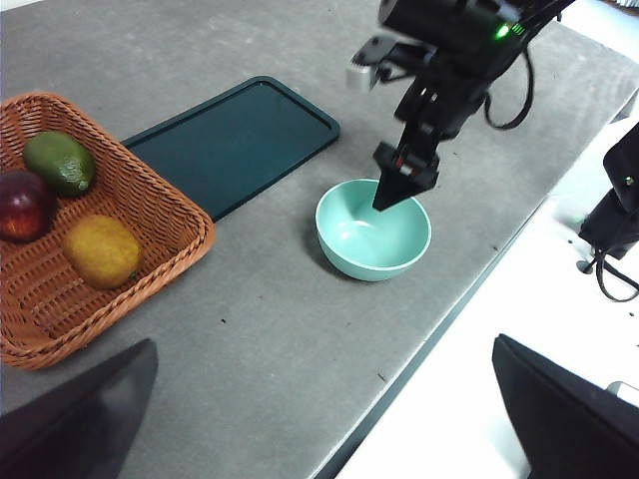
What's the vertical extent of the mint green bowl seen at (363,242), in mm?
53
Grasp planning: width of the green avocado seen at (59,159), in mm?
51
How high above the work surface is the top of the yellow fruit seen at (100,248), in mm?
60
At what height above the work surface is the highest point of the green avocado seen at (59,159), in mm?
65
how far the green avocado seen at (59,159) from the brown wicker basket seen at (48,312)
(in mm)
151
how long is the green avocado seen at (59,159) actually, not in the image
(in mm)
73
